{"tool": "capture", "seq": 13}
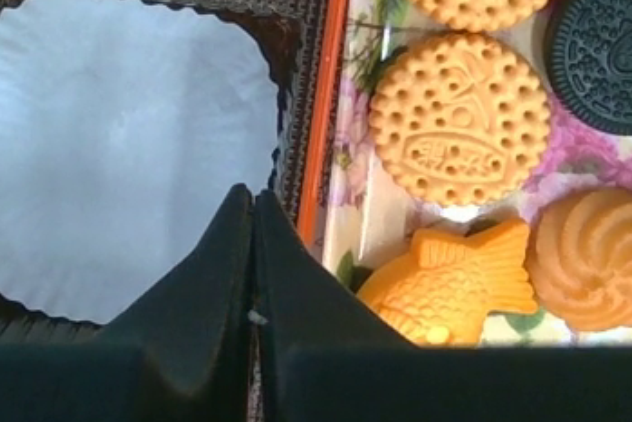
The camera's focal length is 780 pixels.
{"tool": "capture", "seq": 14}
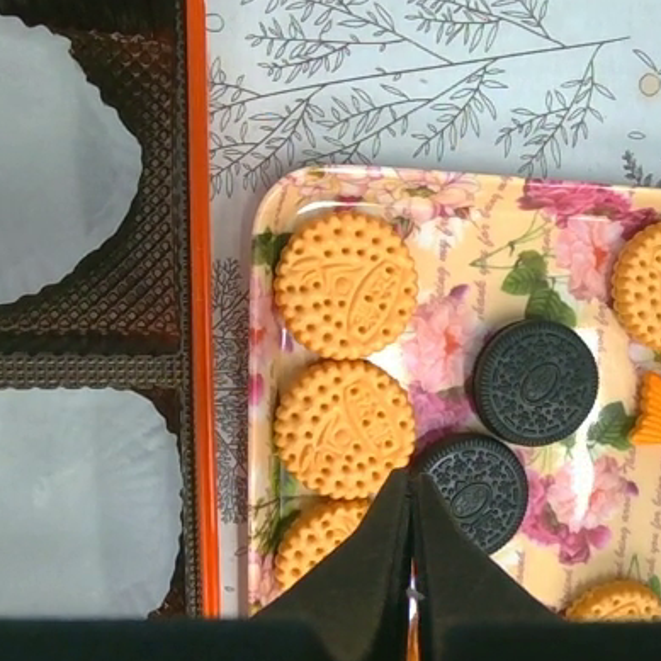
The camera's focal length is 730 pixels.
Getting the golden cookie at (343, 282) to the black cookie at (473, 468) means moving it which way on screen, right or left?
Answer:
right
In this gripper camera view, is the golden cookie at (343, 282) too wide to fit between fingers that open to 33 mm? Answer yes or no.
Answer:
yes
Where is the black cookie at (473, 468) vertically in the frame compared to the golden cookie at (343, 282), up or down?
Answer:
down
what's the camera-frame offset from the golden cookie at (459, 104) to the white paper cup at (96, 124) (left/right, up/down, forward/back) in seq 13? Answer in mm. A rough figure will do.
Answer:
100 to the left / 6 down / 13 forward
